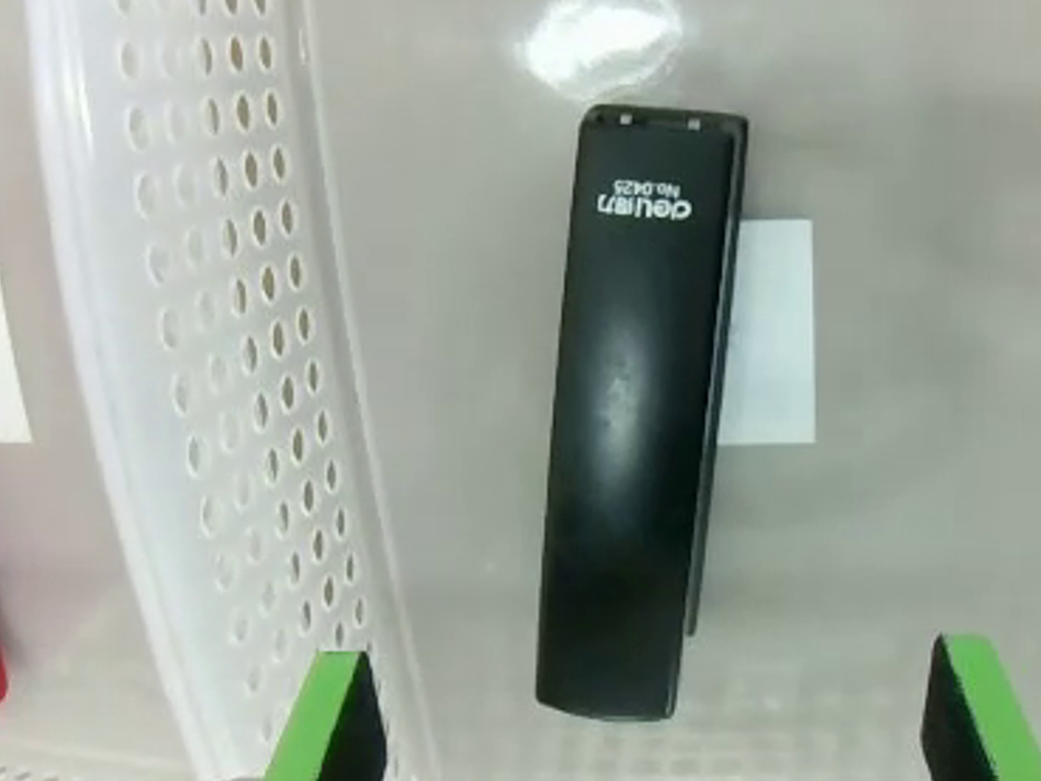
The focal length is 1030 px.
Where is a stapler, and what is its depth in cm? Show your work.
Location: (638, 410)
Endpoints: (606, 720), (665, 111)
Apparent size = √((665 − 606)² + (720 − 111)²) = 612 px
Physical size ≈ 11.5 cm
Distance = focal length × physical size ÷ apparent size = 1030 × 11.5 ÷ 612 = 19.4 cm
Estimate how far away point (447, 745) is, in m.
0.261
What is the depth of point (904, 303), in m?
0.214
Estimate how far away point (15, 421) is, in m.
0.249
